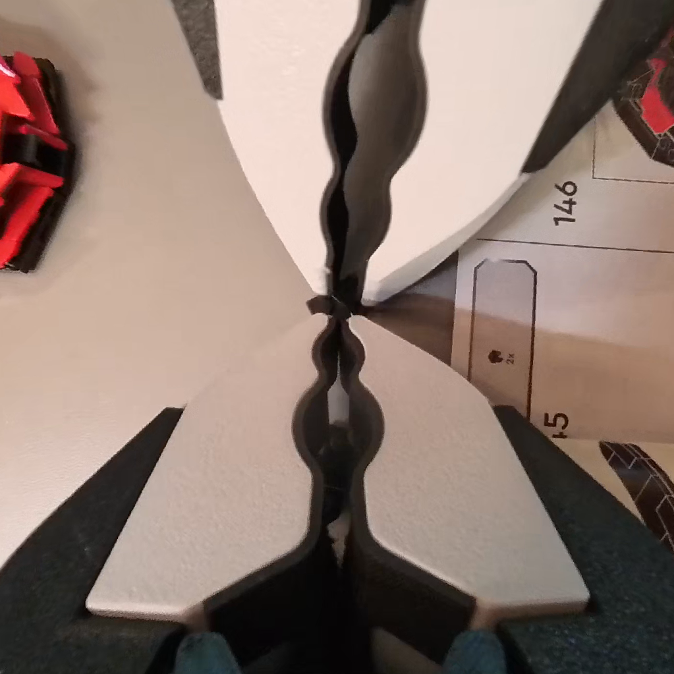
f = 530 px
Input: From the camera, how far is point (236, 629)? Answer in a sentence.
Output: In this image, the depth of point (236, 629) is roughly 66 millimeters.
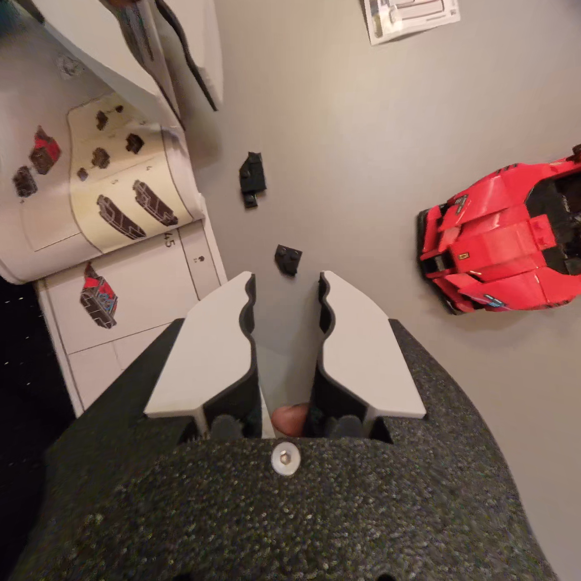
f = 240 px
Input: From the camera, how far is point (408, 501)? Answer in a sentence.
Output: In this image, the depth of point (408, 501) is roughly 44 millimeters.
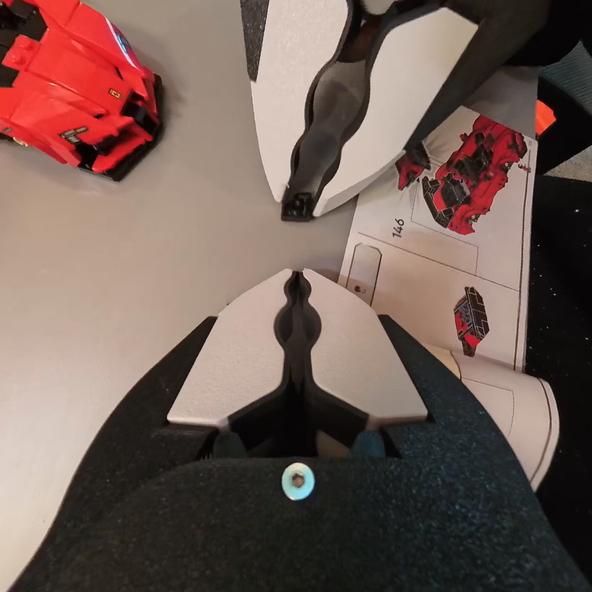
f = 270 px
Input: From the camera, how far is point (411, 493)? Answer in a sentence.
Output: In this image, the depth of point (411, 493) is roughly 48 millimeters.
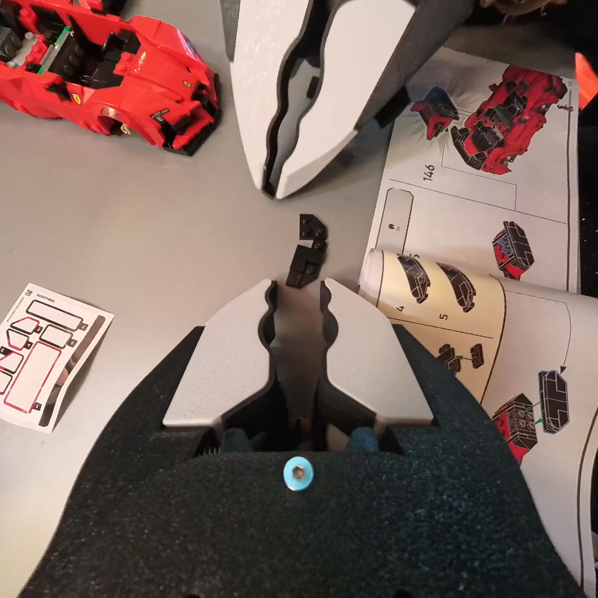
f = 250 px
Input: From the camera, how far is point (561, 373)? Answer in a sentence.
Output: In this image, the depth of point (561, 373) is roughly 121 millimeters.
